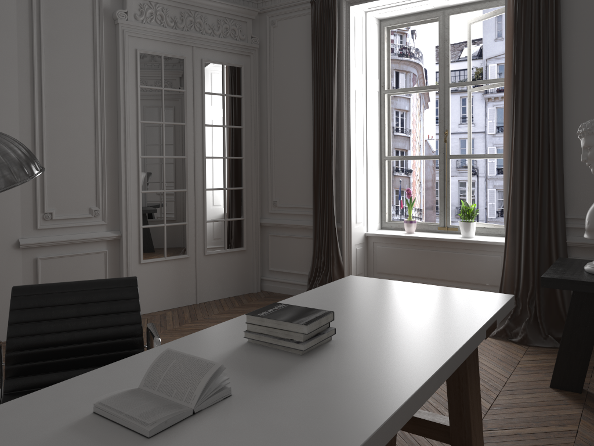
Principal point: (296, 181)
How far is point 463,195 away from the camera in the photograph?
26.4 feet

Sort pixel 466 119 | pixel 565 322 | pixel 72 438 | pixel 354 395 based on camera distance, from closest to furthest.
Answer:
pixel 72 438
pixel 354 395
pixel 565 322
pixel 466 119

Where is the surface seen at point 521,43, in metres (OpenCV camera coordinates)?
(1.83, -1.12, 4.17)

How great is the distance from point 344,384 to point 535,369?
102 inches

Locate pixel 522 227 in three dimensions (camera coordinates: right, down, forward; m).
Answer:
(1.82, 0.37, 4.14)

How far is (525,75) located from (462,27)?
4.22m

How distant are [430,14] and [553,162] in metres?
2.17

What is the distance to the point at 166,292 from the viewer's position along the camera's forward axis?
5053 mm

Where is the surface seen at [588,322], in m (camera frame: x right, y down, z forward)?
(1.74, 0.84, 3.06)

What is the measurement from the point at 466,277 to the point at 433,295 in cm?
262

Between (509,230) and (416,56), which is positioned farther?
(416,56)

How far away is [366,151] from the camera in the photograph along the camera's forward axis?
17.9 feet

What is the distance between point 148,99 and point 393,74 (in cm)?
473

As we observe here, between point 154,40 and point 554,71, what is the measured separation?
3554 mm

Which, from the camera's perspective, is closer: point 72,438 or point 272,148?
point 72,438

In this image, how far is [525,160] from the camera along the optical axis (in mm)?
4151

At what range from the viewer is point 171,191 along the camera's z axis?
5.08m

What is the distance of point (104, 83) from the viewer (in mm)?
4684

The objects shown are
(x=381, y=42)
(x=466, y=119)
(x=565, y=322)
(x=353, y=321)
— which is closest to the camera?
(x=353, y=321)

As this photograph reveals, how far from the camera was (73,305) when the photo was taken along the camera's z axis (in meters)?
2.05

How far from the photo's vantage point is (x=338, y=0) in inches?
205

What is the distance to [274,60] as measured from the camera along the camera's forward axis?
5702mm

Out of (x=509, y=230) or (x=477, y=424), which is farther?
(x=509, y=230)
